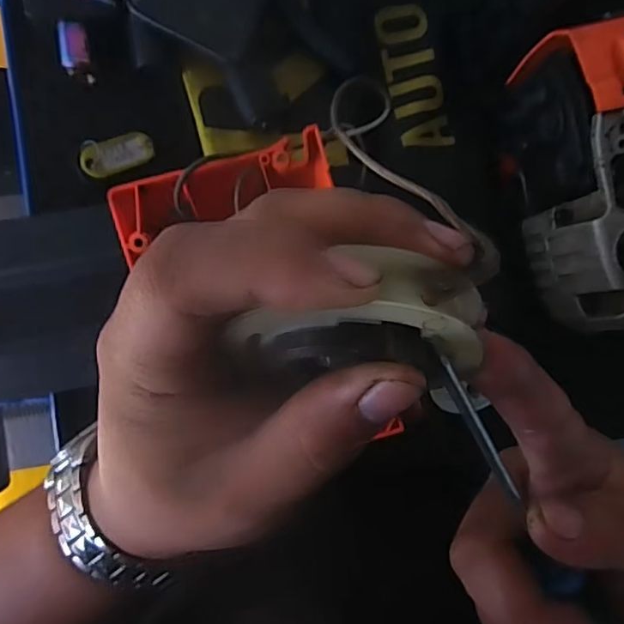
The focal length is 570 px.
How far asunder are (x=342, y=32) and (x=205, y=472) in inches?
14.20

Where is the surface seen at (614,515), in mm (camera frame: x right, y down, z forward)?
(96, 64, 169)

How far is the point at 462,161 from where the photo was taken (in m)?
0.409

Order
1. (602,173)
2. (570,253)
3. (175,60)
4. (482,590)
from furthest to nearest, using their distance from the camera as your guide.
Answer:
1. (175,60)
2. (570,253)
3. (602,173)
4. (482,590)

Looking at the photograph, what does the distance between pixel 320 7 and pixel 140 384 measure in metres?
0.359

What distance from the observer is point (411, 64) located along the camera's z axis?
42.0cm

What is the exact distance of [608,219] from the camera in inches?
11.43

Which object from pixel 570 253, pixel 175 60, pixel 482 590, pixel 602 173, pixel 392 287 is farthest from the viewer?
pixel 175 60

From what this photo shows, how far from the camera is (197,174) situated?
325 mm

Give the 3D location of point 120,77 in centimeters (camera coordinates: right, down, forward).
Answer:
(-12.3, -15.3, 40.0)

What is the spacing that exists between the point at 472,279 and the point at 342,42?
1.089ft

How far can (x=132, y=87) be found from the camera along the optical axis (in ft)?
1.324

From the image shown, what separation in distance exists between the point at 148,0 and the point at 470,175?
23.7 centimetres

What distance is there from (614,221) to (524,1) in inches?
5.54

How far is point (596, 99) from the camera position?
11.45 inches

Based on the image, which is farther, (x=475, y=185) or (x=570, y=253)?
(x=475, y=185)

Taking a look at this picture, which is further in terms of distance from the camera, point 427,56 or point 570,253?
point 427,56

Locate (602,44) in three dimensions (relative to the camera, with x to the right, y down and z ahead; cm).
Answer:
(15.5, -14.1, 29.7)

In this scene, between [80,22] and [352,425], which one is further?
[80,22]

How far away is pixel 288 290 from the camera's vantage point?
0.121m

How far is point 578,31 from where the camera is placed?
0.303m

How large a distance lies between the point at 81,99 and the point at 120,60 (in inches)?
1.43

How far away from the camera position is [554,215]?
331mm
